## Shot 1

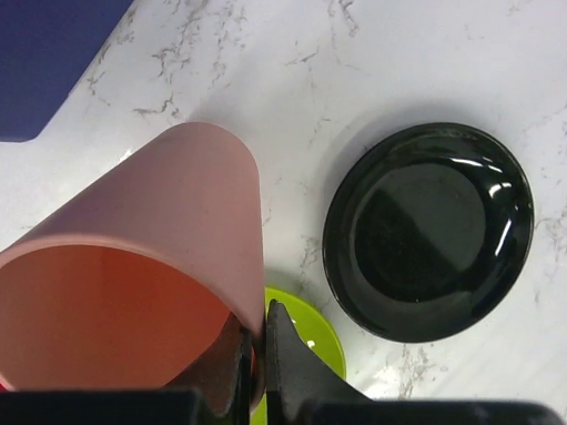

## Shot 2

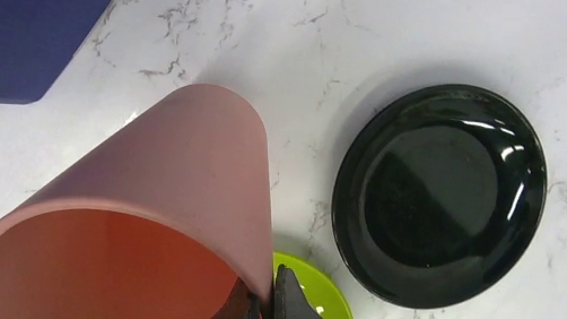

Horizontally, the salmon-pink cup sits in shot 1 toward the left.
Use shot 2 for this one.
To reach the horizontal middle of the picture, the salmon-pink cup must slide right.
